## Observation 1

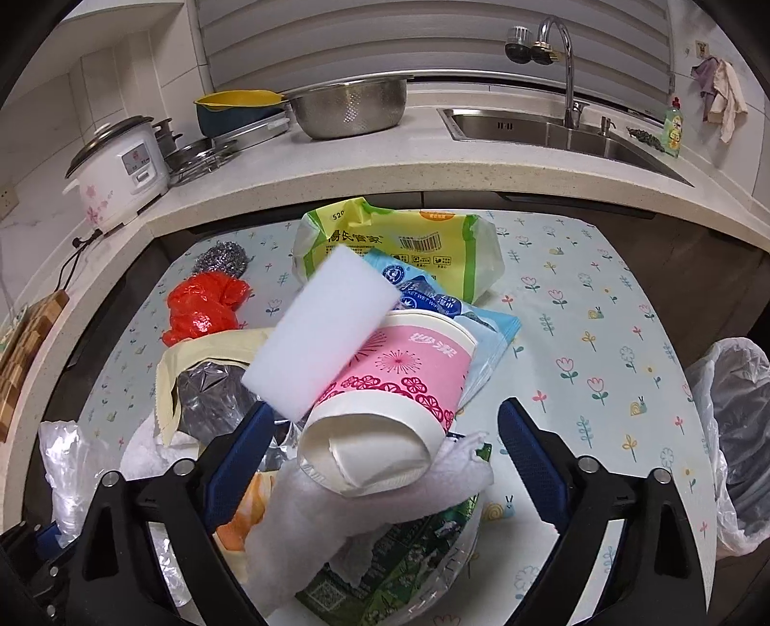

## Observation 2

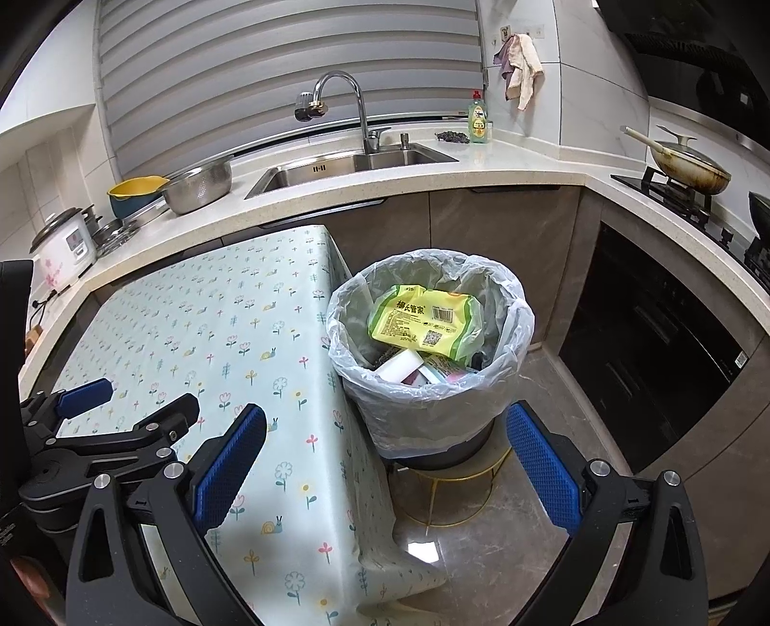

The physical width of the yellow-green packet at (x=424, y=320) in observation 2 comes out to nine centimetres.
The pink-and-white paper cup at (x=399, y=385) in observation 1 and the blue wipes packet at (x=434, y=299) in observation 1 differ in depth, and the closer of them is the pink-and-white paper cup.
